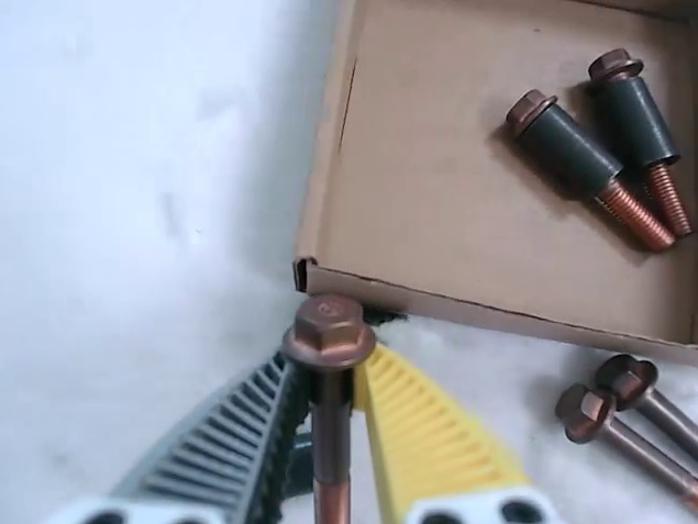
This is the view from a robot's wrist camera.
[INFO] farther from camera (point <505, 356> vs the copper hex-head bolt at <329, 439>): Point <505, 356>.
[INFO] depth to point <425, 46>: 8.4 inches.
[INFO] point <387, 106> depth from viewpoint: 8.0 inches.
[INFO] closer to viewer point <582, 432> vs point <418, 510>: Point <418, 510>.
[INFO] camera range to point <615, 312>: 7.1 inches.
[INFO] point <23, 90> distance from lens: 8.0 inches.
